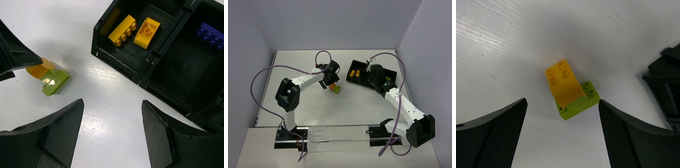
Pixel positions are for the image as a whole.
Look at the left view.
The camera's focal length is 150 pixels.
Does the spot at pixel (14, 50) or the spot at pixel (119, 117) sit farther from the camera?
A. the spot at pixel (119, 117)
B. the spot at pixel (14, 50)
A. the spot at pixel (119, 117)
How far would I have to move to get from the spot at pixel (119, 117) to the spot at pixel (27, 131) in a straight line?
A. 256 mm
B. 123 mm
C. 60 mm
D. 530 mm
A. 256 mm
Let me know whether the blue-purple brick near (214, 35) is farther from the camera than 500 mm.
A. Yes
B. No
B. No
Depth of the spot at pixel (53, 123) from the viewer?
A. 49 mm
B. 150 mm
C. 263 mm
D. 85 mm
D. 85 mm
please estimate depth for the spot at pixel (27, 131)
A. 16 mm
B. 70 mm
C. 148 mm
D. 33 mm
B. 70 mm
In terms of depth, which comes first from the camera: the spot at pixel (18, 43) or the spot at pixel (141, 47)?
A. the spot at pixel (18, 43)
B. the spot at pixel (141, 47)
A. the spot at pixel (18, 43)
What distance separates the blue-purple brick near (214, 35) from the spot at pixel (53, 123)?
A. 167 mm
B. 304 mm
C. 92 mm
B. 304 mm
